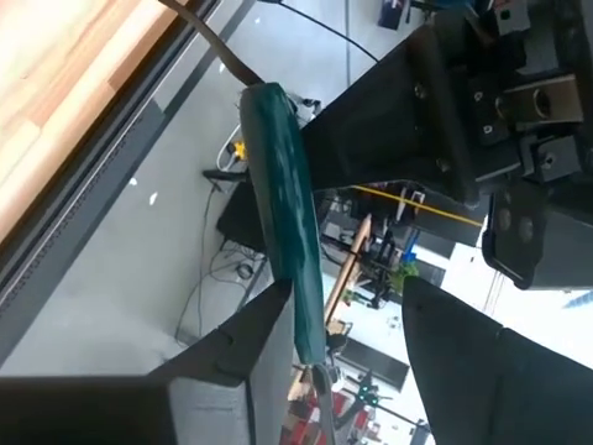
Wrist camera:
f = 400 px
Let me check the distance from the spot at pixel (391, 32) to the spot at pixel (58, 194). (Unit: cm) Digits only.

484.4

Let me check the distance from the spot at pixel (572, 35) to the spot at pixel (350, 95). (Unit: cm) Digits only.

7.4

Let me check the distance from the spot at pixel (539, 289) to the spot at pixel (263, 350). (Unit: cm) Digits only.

13.9

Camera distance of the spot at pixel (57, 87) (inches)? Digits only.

14.0

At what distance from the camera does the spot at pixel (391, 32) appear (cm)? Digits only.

452.2

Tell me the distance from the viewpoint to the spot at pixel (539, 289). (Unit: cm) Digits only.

15.6

